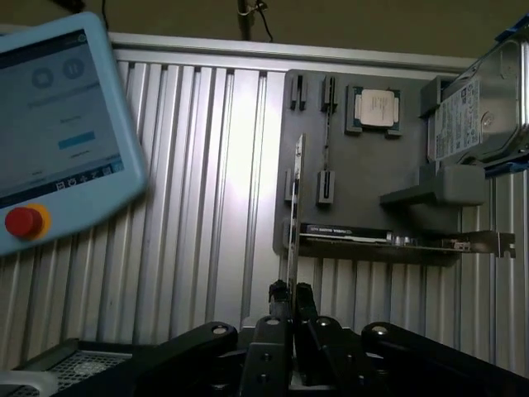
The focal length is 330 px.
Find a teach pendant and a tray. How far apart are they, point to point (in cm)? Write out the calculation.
Teach pendant: pixel (58, 141), depth: about 34.3 cm
Tray: pixel (364, 177), depth: about 36.7 cm
Gap across the image: about 33.4 cm
Depth gap = 36.7 - 34.3 = 2.4 cm
Distance = sqrt(gap across the image^2 + depth gap^2) = sqrt(33.4^2 + 2.4^2) = 33.5 cm
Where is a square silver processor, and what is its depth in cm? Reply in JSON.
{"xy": [376, 108], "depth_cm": 36.2}
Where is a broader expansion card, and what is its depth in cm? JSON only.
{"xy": [397, 240], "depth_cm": 29.7}
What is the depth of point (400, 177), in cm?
36.7
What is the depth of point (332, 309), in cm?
36.1
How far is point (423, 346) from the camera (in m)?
0.094
